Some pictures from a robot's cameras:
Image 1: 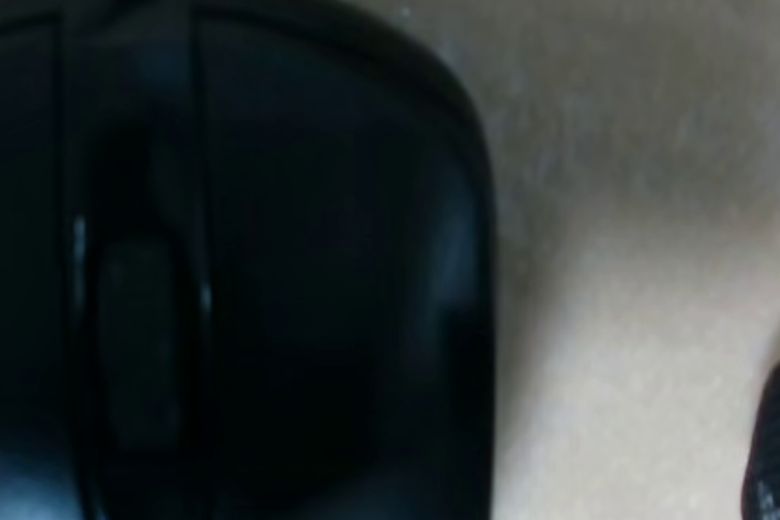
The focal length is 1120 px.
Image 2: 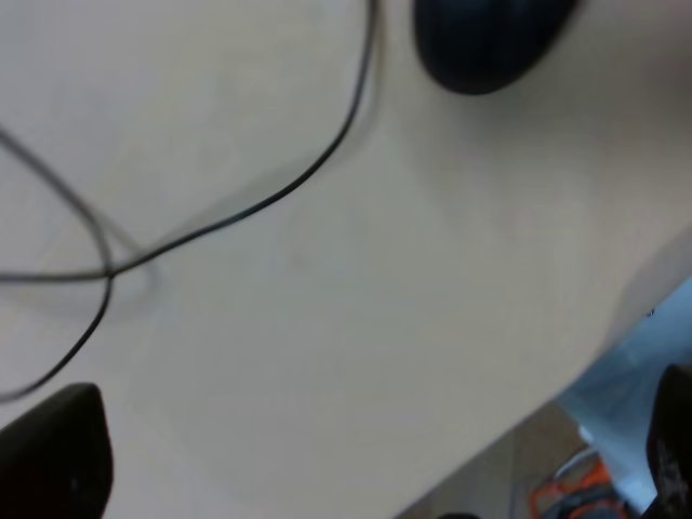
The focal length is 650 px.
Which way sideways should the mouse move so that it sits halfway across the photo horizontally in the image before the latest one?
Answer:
right
